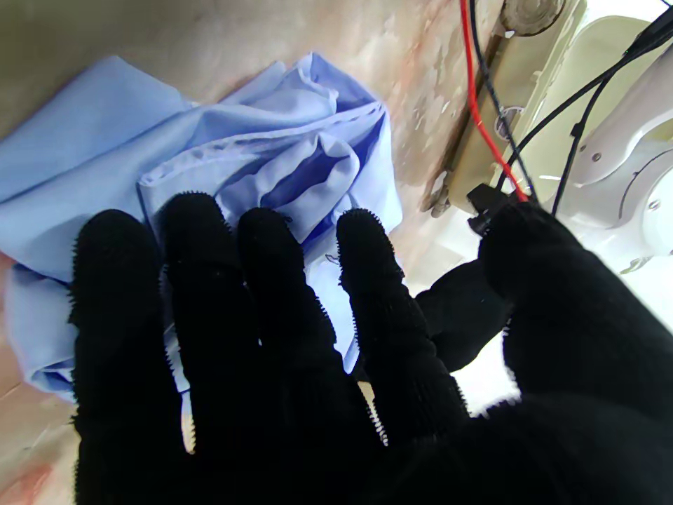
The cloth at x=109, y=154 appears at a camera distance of 103 millimetres.
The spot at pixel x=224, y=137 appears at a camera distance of 129 millimetres.
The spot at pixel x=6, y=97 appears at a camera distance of 90 millimetres.
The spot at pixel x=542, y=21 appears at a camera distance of 398 millimetres.
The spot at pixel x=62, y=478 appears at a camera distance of 168 millimetres.
